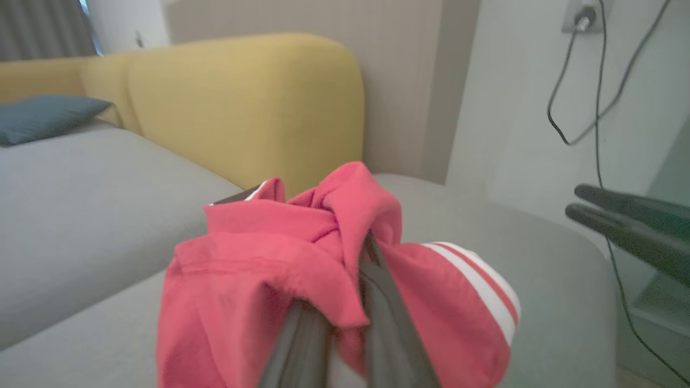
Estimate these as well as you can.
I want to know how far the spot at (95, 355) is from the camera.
24.0 centimeters
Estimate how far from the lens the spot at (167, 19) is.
131.7 centimeters
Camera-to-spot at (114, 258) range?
42.6 centimeters
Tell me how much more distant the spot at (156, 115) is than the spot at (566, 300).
69.5 centimeters
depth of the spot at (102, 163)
74.1 centimeters
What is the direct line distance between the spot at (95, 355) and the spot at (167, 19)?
169.6 centimeters
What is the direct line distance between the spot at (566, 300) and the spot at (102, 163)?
110.0 centimeters
